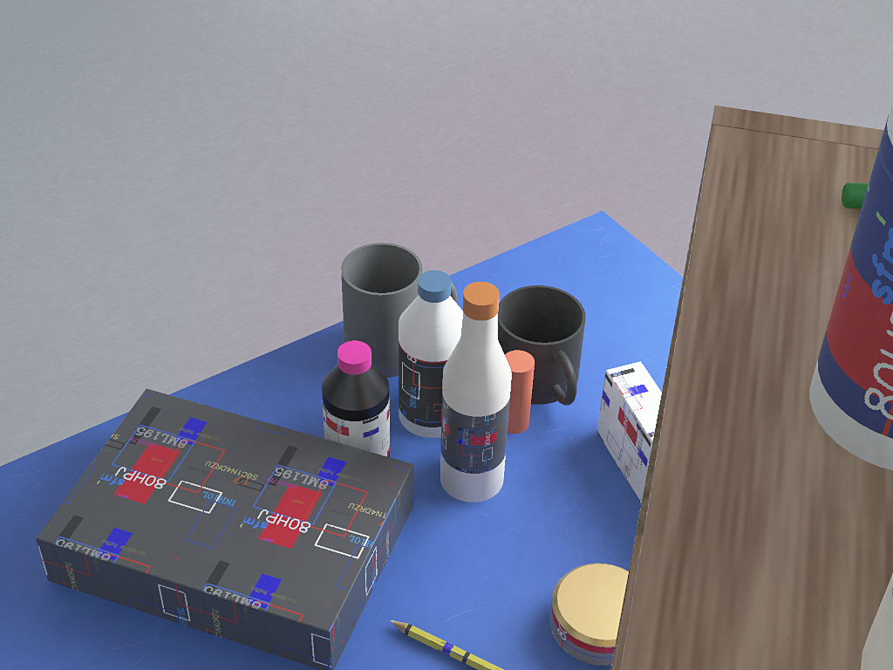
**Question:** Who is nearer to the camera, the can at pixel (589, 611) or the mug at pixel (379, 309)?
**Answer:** can

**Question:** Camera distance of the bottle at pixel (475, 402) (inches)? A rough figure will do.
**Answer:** 46

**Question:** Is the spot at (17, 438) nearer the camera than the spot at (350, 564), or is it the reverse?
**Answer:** spot at (350, 564)

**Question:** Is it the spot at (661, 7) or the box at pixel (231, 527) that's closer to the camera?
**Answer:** box at pixel (231, 527)

